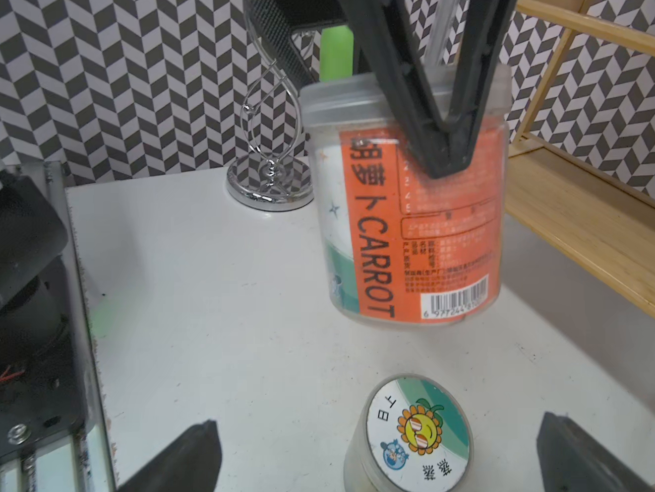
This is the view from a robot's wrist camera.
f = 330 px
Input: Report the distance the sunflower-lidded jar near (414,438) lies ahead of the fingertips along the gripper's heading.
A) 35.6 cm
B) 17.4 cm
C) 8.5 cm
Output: C
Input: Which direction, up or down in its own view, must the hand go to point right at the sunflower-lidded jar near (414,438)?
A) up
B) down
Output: B
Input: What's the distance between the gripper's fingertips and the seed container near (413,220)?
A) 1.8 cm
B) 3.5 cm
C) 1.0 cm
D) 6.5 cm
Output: D
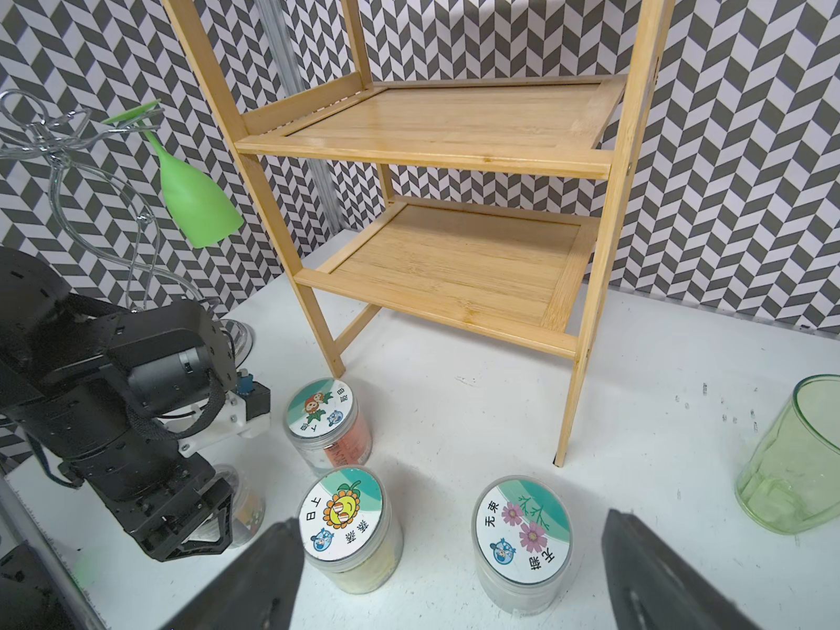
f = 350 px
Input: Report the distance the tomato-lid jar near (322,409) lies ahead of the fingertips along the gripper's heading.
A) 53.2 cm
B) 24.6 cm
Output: B
